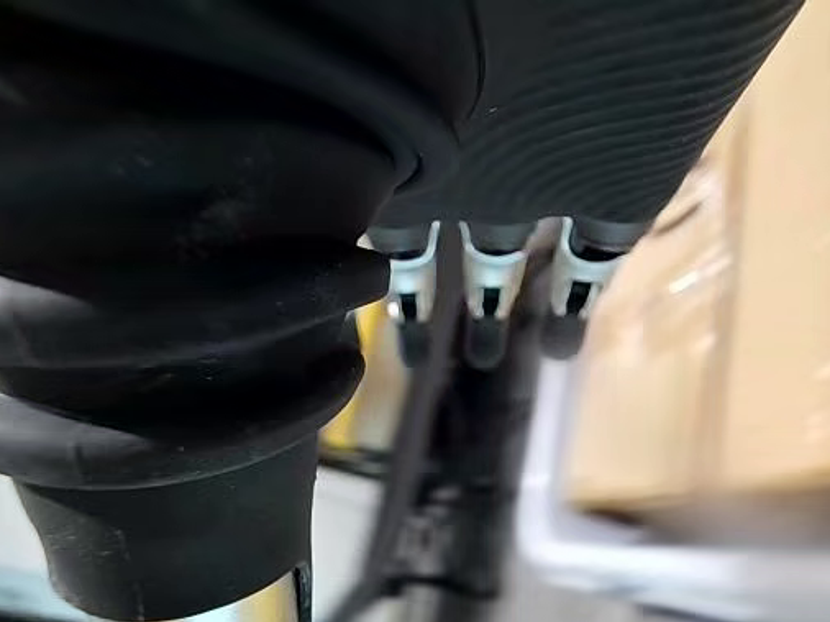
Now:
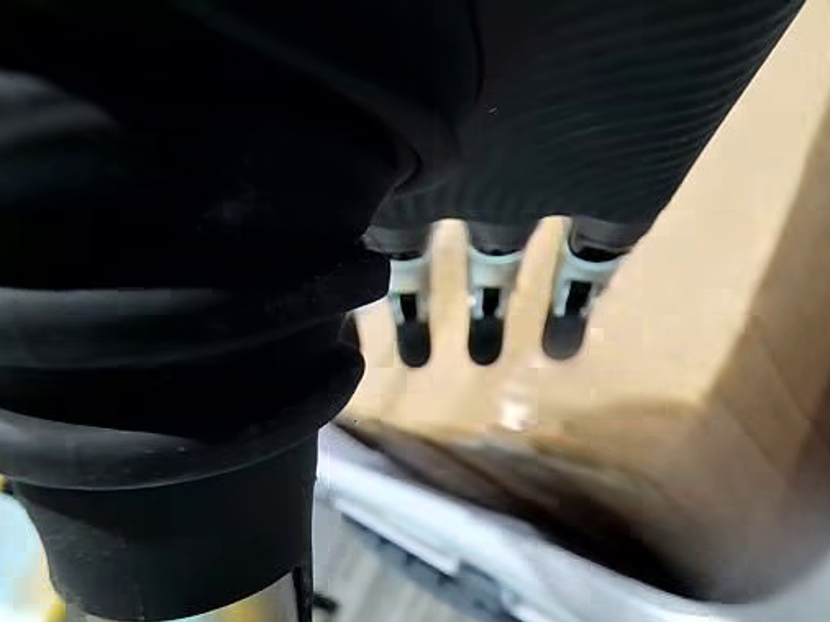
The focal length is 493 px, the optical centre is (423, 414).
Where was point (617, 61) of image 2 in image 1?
on the gripper
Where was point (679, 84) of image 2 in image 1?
on the gripper
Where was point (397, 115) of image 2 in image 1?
on the gripper
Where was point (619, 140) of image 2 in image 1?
on the gripper
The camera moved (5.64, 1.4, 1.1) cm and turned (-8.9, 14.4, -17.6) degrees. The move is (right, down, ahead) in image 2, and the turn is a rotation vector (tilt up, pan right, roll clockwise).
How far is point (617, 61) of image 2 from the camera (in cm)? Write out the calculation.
Same point in image 1: it moves with the camera, so can't triangulate
Depth by eye ≈ 5.7 cm
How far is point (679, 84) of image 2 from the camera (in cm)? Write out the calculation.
Same point in image 1: it moves with the camera, so can't triangulate
Depth by eye ≈ 6.1 cm
